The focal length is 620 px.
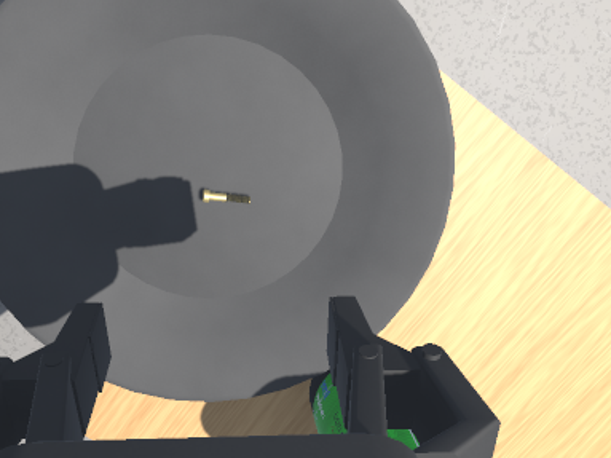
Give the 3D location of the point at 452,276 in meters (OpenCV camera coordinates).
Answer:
(0.076, 0.025, 0.333)

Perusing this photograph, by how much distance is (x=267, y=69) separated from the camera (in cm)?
28.3

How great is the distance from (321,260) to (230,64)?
10.5 cm

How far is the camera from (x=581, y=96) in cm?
31.4

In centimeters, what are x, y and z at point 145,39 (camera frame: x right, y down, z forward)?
(-7.1, -8.4, 26.9)

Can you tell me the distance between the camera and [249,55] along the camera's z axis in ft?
0.917

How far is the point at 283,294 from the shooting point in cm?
31.5

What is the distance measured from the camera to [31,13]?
245 mm

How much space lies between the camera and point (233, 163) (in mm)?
293

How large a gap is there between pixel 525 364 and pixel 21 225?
276 millimetres

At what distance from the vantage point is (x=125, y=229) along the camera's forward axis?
0.295 metres

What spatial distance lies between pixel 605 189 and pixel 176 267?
222 mm

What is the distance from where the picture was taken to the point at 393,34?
270 mm
